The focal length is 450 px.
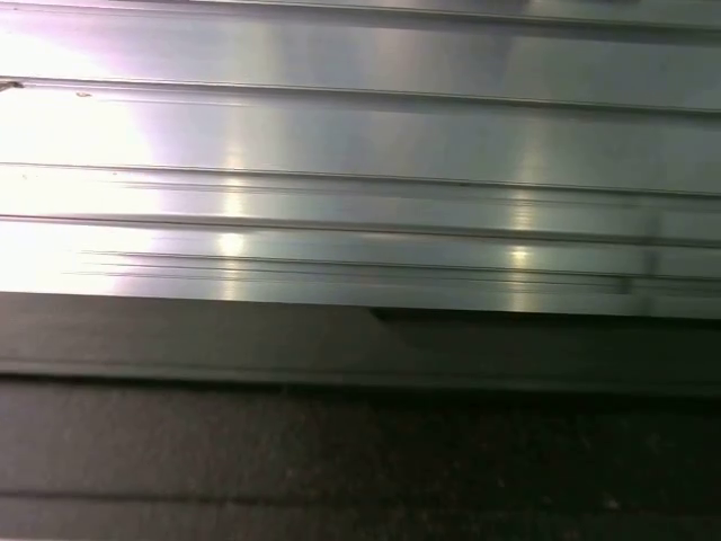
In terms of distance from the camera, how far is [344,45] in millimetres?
209

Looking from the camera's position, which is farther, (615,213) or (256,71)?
(615,213)

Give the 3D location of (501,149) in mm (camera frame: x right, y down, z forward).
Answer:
(69, -62, 216)

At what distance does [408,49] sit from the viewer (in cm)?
20.9

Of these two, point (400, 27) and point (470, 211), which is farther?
point (470, 211)

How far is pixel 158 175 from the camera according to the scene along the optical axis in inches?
8.73

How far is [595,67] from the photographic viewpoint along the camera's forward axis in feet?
0.687

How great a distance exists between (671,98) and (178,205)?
24.7 cm

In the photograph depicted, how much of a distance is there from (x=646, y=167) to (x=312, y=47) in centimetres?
17.4

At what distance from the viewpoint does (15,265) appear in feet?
0.818

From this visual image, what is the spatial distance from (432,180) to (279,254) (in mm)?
90

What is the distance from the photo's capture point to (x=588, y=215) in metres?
0.241

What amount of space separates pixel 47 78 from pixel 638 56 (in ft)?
0.925

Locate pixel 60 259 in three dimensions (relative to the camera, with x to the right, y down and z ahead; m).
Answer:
(-0.169, -0.009, 0.247)

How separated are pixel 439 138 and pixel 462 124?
0.012 m

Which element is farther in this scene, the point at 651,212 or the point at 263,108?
the point at 651,212

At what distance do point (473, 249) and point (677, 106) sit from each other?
11.6 cm

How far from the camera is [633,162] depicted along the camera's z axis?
21.8 cm

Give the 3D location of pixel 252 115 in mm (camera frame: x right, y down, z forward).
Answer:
(-52, -77, 213)

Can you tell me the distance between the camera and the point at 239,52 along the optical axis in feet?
0.688

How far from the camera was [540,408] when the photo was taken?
183 millimetres
